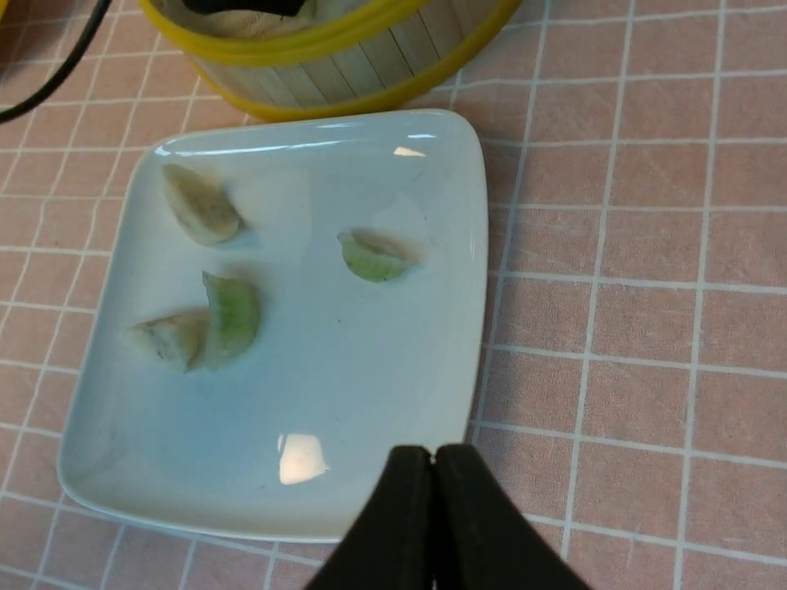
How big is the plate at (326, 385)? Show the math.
Real size ≈ 23.6 cm
Edge pixels: (257, 539), (293, 123)
Size in pixels = sqrt((293 - 257)^2 + (539 - 123)^2) = 418 px
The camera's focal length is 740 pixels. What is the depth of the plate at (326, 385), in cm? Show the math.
Distance from the camera = focal length * real size / size in pixels = 740 * 23.6 / 418 = 41.8 cm
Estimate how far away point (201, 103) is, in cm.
50.3
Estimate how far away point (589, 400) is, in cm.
34.4
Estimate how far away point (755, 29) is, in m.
0.38
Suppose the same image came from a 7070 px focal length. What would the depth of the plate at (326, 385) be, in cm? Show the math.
Distance from the camera = focal length * real size / size in pixels = 7070 * 23.6 / 418 = 399.2 cm
